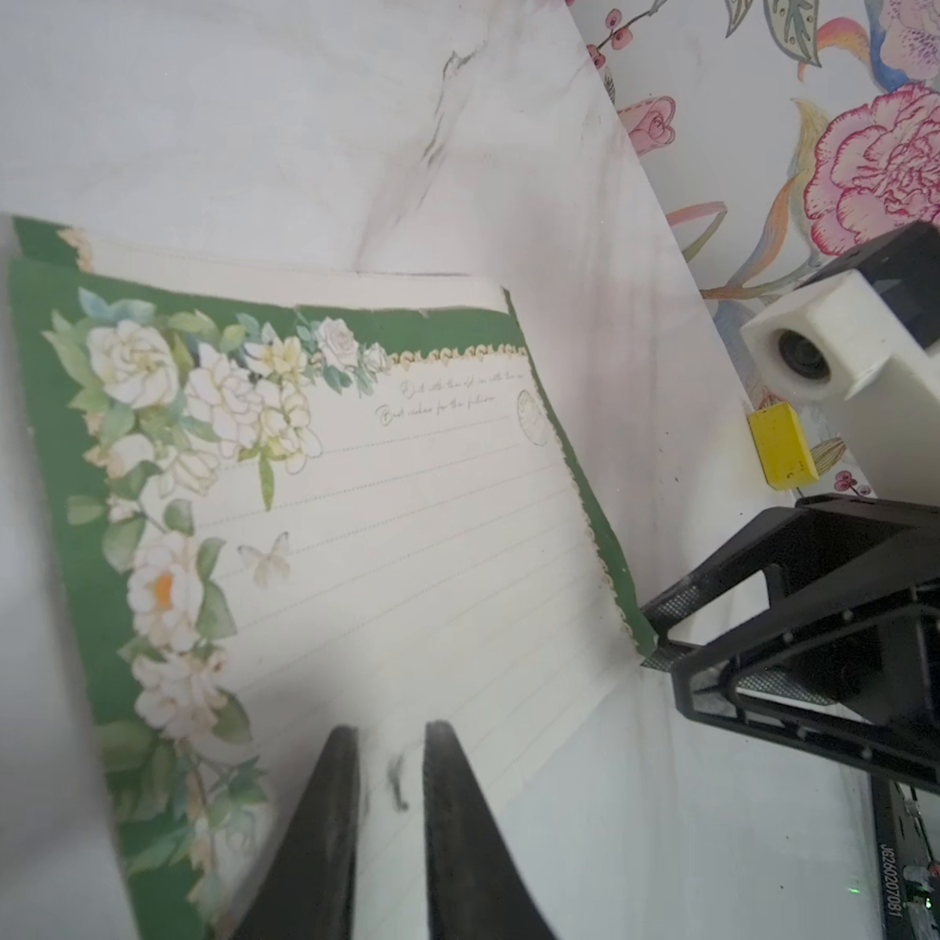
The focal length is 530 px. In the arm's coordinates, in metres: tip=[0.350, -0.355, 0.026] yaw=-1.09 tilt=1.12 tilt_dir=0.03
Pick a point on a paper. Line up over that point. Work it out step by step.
Paper: pixel (327, 533)
Where the gripper would land: (349, 755)
Gap right in the picture ≈ -0.011 m
Gap up in the picture ≈ 0.040 m
Picture right, in the arm's axes = (cos(yaw), sin(yaw)) = (cos(-1.09), sin(-1.09)) = (0.462, -0.887)
Picture up, in the arm's axes = (-sin(yaw), cos(yaw)) = (0.887, 0.462)
Move = gap right × picture right + gap up × picture up = -0.011 × (0.462, -0.887) + 0.040 × (0.887, 0.462) = (0.030, 0.028) m
Goal = tip + move = (0.350, -0.355) + (0.030, 0.028) = (0.380, -0.327) m
Distance to move = √(0.030² + 0.028²) = 0.041 m
Lined up already (within 0.02 m)? 0.041 ≥ 0.02, so no
